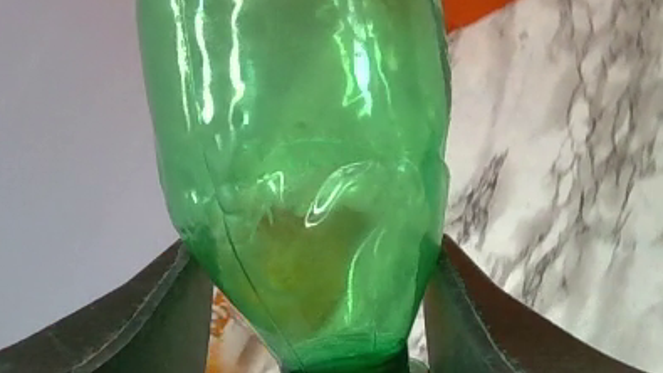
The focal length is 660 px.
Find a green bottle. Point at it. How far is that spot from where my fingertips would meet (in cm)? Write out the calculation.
Where the fingertips would meet: at (319, 249), depth ≈ 14.9 cm
Green bottle: at (294, 27), depth ≈ 10.5 cm
Ahead = object depth - fingertip depth = 10.5 - 14.9 = -4.4 cm
Right of the fingertips ≈ -0.2 cm
Down from the fingertips ≈ -4.1 cm
Total distance = √(ahead² + right² + down²) = √((-4.4)² + (-0.2)² + (-4.1)²) = 6.0 cm
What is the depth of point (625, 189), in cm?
37.7
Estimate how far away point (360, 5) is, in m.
0.107
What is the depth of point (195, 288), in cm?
11.9
